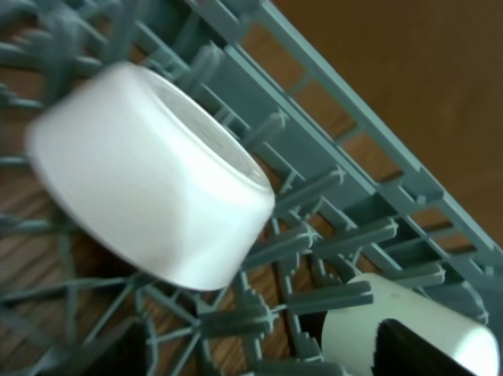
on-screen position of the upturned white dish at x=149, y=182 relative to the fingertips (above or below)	Above.
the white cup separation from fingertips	163 millimeters.
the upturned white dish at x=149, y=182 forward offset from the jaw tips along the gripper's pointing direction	62 millimeters.
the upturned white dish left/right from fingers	Left 43 millimeters.
